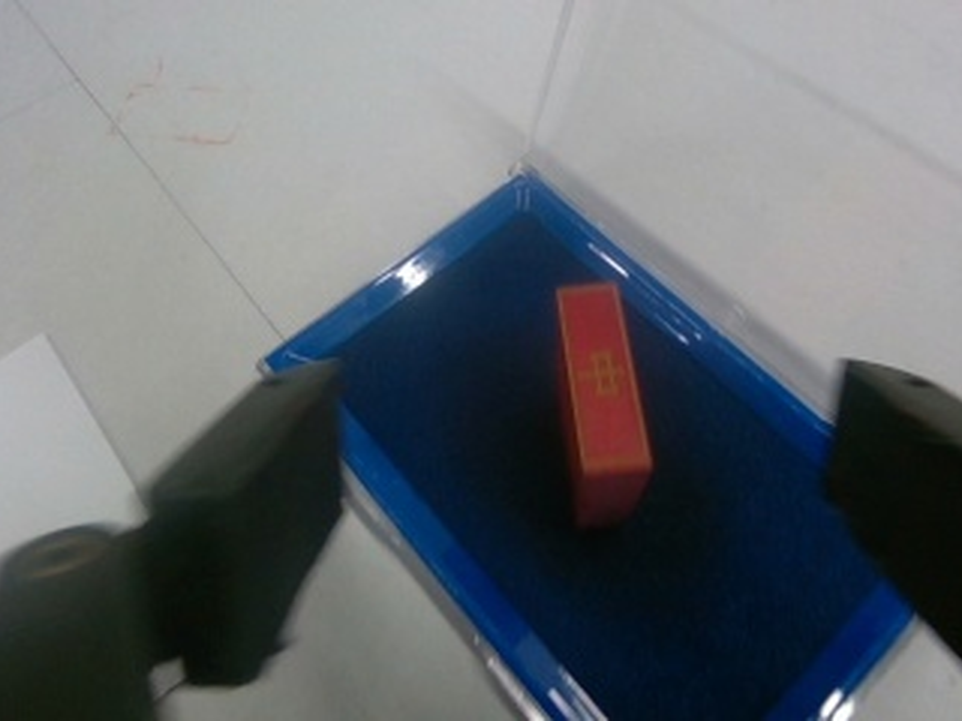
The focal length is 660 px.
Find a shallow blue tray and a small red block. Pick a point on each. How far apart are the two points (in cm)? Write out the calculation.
Shallow blue tray: pixel (713, 611), depth ≈ 12.5 cm
Small red block: pixel (608, 443), depth ≈ 9.7 cm
Gap in the image plane ≈ 4.3 cm
Depth gap = 12.5 - 9.7 = 2.8 cm
Total distance = √(gap in the image plane² + depth gap²) = √(4.3² + 2.8²) = 5.1 cm
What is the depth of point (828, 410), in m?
0.16
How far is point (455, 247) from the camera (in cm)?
16.4
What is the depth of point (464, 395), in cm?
14.7
